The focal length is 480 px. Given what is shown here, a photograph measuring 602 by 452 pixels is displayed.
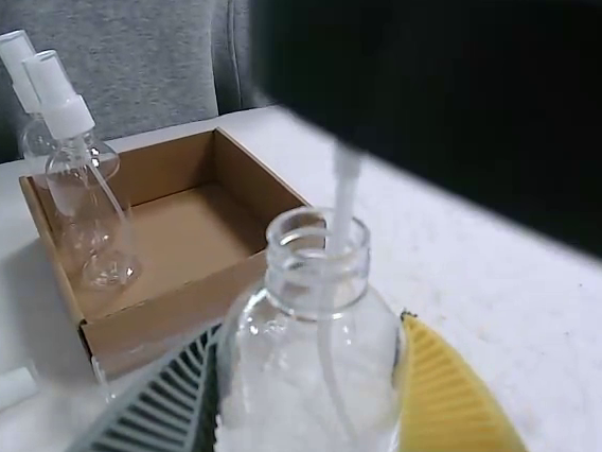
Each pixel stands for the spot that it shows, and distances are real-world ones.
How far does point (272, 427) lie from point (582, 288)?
314mm

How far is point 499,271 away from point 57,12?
0.40 m

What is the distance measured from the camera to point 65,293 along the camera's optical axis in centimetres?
25.0

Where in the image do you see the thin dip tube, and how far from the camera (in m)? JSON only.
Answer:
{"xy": [343, 201], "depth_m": 0.394}

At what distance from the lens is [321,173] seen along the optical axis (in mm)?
439

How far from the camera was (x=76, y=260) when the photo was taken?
0.32 metres

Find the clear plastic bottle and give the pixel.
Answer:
(313, 335)

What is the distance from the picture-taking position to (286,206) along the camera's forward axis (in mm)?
331

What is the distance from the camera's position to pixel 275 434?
0.10m

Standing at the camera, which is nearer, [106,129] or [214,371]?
[214,371]

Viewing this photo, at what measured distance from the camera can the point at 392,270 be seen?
344mm

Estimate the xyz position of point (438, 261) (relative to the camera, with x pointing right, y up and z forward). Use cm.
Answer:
(10.1, -2.6, 35.3)

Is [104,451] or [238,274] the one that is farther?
[238,274]

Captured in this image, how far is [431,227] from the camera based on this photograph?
0.38 metres

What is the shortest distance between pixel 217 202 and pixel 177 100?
0.485ft

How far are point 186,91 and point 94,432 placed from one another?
44.1cm

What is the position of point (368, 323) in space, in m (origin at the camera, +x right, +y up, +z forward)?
(0.014, -0.021, 0.102)

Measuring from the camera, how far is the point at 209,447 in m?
0.09

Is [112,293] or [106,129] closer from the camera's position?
[112,293]
